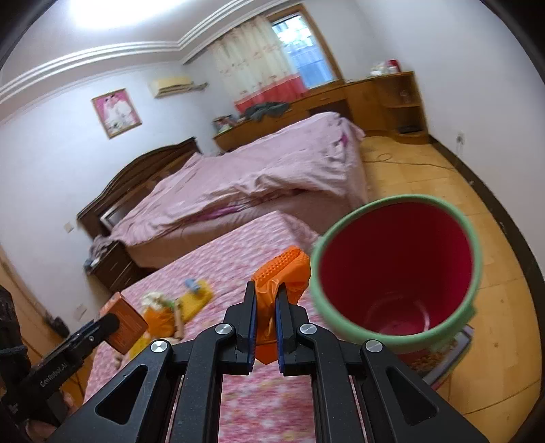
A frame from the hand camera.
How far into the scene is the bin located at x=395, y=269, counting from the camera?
Approx. 0.4 m

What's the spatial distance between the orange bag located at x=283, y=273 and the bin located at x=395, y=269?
Approx. 0.4 m

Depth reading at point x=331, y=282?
Approx. 0.3 m

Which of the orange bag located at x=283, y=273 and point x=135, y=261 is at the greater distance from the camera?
Point x=135, y=261

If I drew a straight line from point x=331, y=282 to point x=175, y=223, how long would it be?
Approx. 1.1 m

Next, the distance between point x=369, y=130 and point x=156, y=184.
Approx. 2.8 m

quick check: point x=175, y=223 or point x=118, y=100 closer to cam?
Point x=175, y=223

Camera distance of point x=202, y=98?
Approx. 3.2 m

